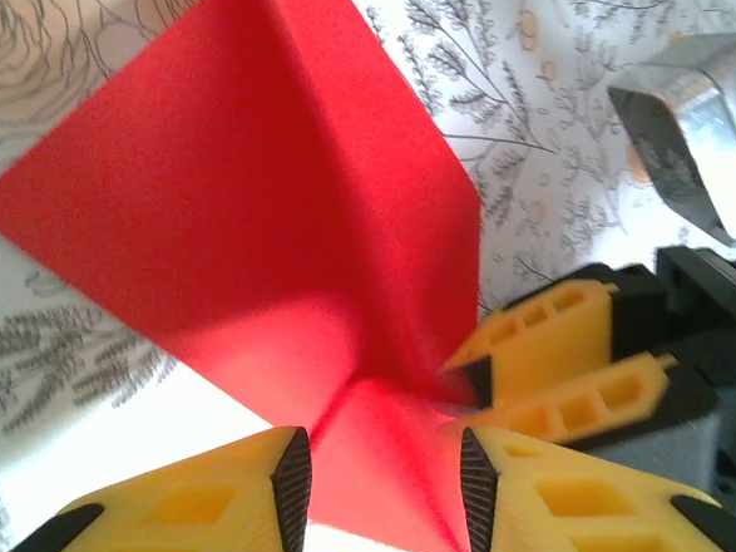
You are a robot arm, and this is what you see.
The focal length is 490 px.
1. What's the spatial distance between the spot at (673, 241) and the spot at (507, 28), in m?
0.179 metres
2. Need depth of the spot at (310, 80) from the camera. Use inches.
4.6 inches
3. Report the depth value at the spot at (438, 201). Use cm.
15.4 centimetres
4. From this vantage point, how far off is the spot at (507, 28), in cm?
16.7 centimetres
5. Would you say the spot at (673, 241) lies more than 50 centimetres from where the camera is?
no
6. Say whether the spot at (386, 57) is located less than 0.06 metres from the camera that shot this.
no
